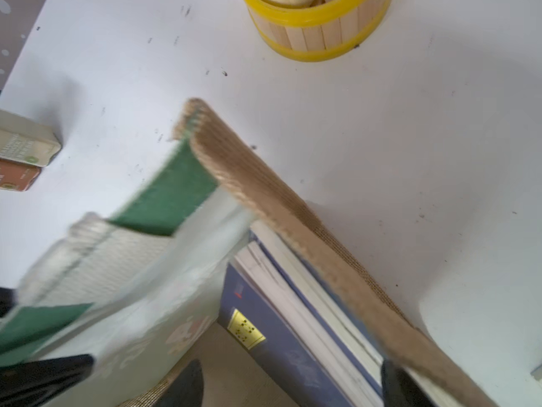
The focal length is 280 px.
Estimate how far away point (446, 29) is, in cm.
28.7
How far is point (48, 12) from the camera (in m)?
0.42
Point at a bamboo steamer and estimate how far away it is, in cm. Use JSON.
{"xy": [313, 33], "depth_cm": 27.5}
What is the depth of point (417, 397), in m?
0.08
